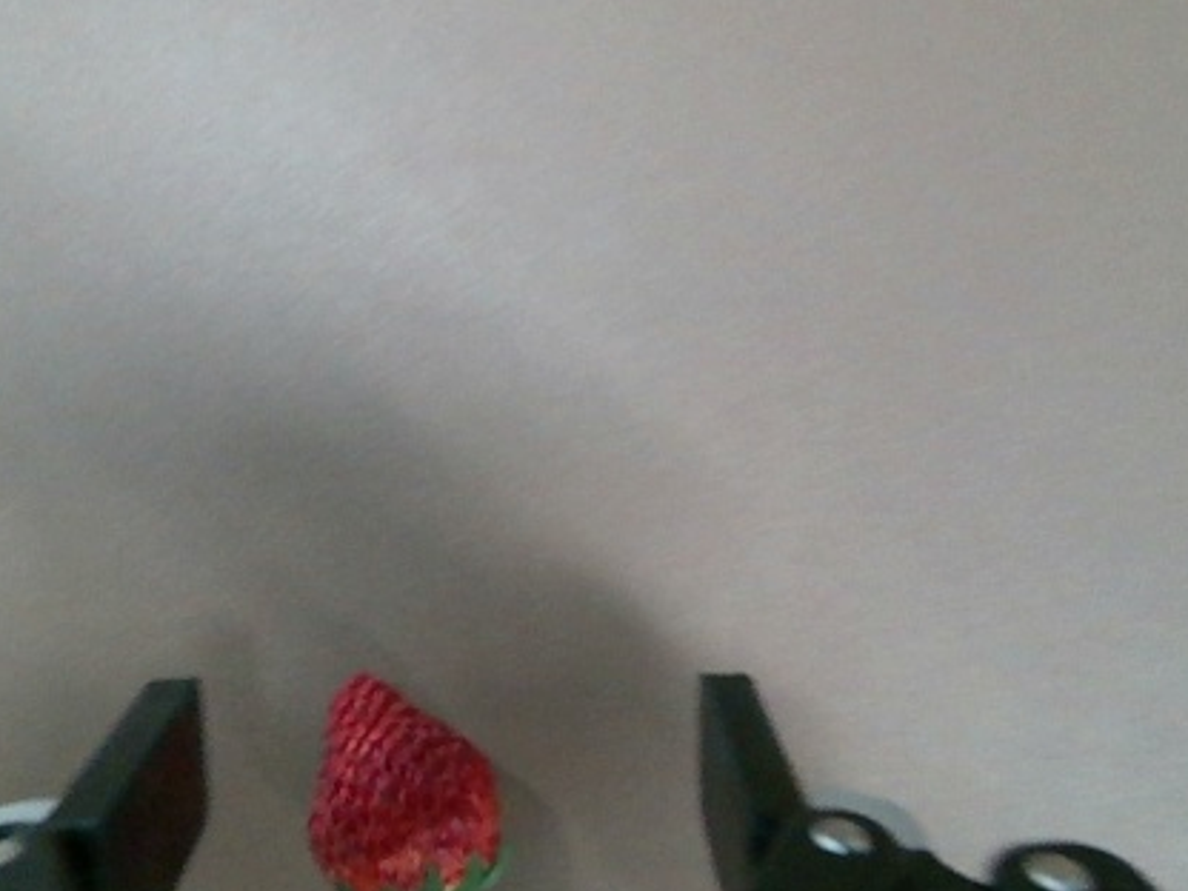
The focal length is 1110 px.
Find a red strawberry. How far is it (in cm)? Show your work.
Position in the image: (406, 798)
Endpoints: (315, 801), (498, 801)
Apparent size = 498 - 315 = 183 px
Real size: about 3.0 cm
Depth = focal length * real size / apparent size = 1110 * 3.0 / 183 = 18.2 cm
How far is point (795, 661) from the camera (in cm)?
18.5
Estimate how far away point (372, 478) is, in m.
0.208
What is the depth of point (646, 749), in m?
0.185
